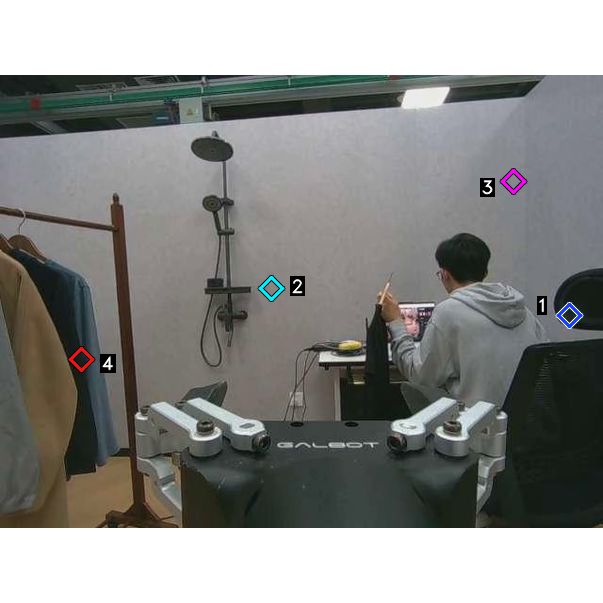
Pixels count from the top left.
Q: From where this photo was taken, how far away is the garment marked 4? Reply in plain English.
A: 3.7 ft from the camera.
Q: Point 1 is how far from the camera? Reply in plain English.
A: Roughly 3.1 ft from the viewpoint.
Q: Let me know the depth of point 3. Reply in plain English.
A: It's about 7.2 ft away.
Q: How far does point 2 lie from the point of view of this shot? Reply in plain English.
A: Depth: 7.8 ft.
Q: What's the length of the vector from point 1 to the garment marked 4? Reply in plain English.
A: Best guess: 4.5 ft.
